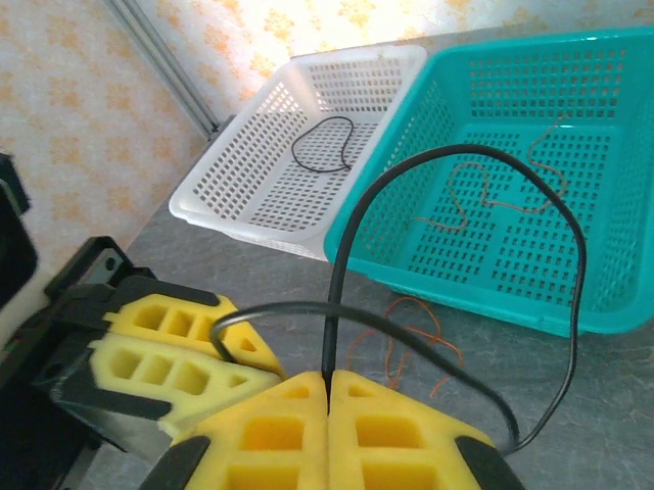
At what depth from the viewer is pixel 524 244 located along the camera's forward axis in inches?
16.78

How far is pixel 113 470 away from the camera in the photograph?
1.470 ft

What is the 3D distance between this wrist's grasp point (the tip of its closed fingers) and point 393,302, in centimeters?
35.6

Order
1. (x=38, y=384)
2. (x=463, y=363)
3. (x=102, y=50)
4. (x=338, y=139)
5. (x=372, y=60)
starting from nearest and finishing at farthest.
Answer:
(x=38, y=384)
(x=463, y=363)
(x=372, y=60)
(x=338, y=139)
(x=102, y=50)

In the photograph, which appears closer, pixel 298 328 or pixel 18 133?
pixel 298 328

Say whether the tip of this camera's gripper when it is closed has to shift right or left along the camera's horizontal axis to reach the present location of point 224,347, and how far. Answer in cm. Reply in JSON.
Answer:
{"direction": "left", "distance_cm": 3.7}

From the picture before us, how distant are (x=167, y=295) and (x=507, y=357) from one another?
32.2 centimetres

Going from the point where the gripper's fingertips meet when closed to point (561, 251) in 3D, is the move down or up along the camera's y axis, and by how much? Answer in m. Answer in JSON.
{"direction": "up", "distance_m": 0.025}

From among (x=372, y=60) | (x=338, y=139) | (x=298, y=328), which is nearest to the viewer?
(x=298, y=328)

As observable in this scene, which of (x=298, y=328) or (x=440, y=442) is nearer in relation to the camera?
(x=440, y=442)

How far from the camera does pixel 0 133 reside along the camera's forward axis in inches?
23.37

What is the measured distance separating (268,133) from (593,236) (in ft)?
1.55

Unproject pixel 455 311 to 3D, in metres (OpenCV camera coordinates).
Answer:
(0.128, 0.072, 0.411)

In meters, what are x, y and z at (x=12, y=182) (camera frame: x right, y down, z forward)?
(-0.098, -0.018, 0.122)

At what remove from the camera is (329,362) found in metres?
0.09

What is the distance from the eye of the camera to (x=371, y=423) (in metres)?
0.07

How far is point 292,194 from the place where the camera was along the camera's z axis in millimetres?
611

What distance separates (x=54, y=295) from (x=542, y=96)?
1.760 feet

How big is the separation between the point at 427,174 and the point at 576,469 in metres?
0.34

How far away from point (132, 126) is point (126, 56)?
12.5cm

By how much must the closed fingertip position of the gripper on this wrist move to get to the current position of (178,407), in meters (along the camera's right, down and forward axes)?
(-0.048, 0.017, 0.030)

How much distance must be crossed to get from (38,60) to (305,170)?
17.84 inches

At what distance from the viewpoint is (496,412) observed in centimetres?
34.3

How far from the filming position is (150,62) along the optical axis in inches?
30.42

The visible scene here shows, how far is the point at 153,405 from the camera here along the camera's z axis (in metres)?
0.12

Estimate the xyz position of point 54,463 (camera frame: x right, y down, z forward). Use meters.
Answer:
(-0.099, 0.080, 0.142)

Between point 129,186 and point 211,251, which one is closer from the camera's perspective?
point 211,251
